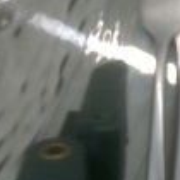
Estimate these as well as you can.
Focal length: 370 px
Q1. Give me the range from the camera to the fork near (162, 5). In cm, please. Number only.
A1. 17.6

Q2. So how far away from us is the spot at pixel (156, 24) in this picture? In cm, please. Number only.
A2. 17.5

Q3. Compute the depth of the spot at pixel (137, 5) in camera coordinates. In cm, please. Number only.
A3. 18.1

